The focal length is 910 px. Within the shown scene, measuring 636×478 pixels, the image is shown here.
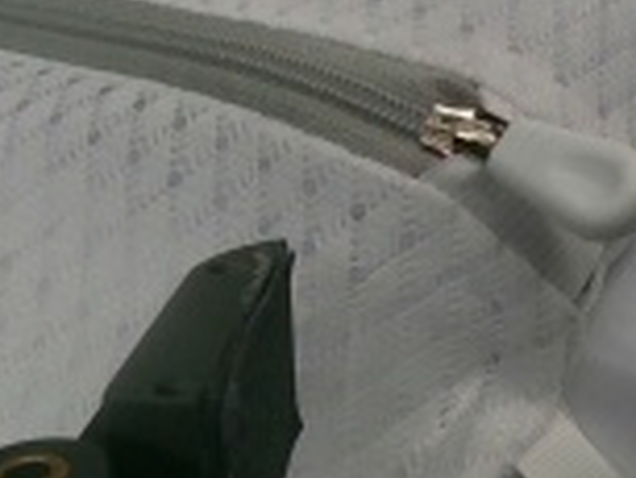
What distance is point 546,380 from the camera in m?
0.098

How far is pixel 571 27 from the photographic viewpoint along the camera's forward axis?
12.3cm

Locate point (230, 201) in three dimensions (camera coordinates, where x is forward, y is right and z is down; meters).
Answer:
(0.130, -0.012, -0.005)

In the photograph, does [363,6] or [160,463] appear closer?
[160,463]

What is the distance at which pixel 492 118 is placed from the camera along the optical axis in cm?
11.1

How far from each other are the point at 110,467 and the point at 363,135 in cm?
6.5

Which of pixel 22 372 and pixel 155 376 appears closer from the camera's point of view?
pixel 155 376

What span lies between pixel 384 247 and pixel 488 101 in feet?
0.077

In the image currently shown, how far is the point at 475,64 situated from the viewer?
124 mm

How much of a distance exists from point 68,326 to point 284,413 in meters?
0.054

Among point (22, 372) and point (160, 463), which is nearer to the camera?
point (160, 463)

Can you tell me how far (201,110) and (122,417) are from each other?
0.256 ft

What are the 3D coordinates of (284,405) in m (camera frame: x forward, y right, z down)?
(0.092, -0.003, 0.017)

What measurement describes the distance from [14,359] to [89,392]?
1.6 cm

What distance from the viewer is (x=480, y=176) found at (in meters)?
0.107

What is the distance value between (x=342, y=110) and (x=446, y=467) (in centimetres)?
5.3

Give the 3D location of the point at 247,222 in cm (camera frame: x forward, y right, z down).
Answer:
(12.7, -0.9, -0.2)

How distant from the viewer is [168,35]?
15.8 centimetres

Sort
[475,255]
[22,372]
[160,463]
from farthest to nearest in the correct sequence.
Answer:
1. [22,372]
2. [475,255]
3. [160,463]

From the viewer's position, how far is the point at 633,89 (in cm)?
11.7

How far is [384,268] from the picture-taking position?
110mm

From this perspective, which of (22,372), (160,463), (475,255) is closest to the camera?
(160,463)

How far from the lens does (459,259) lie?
0.105m
